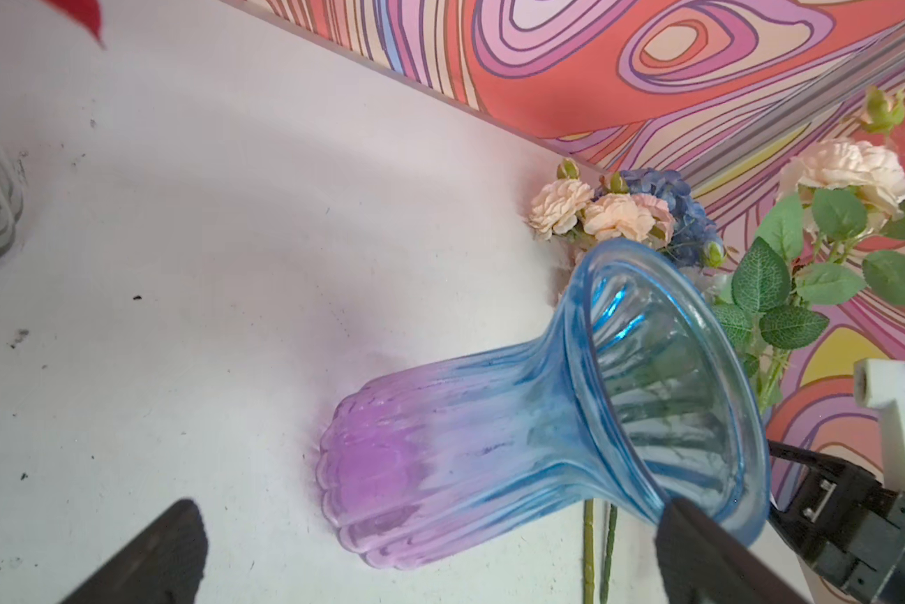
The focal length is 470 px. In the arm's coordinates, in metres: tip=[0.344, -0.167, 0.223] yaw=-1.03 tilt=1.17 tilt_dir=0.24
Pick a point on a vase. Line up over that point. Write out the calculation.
Vase: at (628, 340)
Going straight down, the gripper lands at: (182, 580)
Error right in the image ~ 0.120 m
Error up in the image ~ 0.078 m
Image right, in the arm's axes = (cos(yaw), sin(yaw)) = (cos(-1.03), sin(-1.03)) = (0.515, -0.857)
Image up, in the arm's axes = (-sin(yaw), cos(yaw)) = (0.857, 0.515)
Move = error right * image right + error up * image up = 0.120 * (0.515, -0.857) + 0.078 * (0.857, 0.515) = (0.129, -0.063) m
Goal = tip + move = (0.344, -0.167) + (0.129, -0.063) = (0.473, -0.230) m
Length of the move = sqrt(0.129**2 + (-0.063)**2) = 0.144 m
Lined up already (within 0.02 m)? 0.144 >= 0.02, so no
